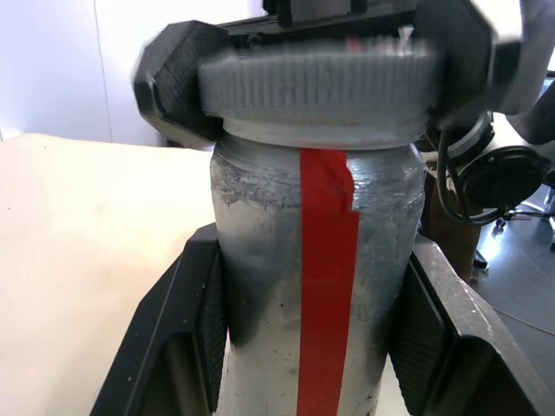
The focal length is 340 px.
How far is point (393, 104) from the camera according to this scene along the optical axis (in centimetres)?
5.4

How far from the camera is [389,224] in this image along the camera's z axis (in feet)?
0.200

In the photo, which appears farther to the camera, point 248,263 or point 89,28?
point 89,28

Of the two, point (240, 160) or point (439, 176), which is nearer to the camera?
point (240, 160)

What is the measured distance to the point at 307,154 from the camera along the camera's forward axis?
57 mm

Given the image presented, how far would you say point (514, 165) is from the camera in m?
0.259

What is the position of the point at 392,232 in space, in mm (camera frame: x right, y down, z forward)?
(21, 4, 62)

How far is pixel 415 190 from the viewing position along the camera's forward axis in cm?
6.3

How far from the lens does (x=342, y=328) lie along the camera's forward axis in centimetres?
6.8

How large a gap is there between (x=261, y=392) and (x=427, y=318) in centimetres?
4.2

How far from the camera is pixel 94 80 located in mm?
844

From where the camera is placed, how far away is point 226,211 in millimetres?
67

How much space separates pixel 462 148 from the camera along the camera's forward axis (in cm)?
26.7

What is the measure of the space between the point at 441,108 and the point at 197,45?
47 mm

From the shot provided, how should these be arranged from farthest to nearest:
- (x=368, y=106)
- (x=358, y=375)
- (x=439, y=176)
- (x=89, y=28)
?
1. (x=89, y=28)
2. (x=439, y=176)
3. (x=358, y=375)
4. (x=368, y=106)

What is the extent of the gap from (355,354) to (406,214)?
0.032 metres

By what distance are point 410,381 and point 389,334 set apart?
1.1 centimetres

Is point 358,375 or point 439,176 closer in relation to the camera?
point 358,375

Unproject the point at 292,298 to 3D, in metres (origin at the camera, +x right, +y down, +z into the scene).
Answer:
(0.003, 0.017, 0.065)

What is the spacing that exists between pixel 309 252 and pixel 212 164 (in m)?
0.026

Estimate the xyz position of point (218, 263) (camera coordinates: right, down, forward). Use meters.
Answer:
(-0.013, 0.012, 0.074)

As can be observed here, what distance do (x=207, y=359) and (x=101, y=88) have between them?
0.975m

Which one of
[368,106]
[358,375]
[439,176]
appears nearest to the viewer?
[368,106]
